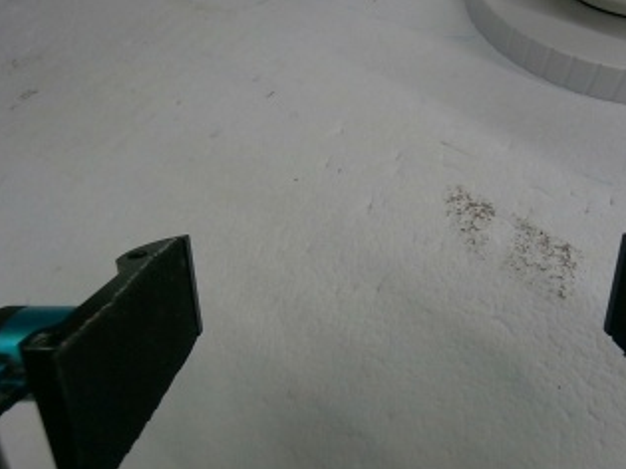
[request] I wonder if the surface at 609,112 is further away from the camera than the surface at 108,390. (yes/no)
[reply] Yes
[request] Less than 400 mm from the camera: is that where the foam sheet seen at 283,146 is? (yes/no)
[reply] Yes
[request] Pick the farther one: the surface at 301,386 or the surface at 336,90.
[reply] The surface at 336,90 is the more distant one.
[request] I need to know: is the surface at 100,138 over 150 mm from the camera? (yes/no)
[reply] Yes
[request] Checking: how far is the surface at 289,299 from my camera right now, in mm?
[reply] About 146 mm from the camera.
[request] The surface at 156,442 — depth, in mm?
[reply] 128 mm from the camera.
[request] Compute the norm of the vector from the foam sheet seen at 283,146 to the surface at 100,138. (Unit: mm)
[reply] The distance is about 86 mm.
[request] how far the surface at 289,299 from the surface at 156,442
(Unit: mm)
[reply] ~56 mm
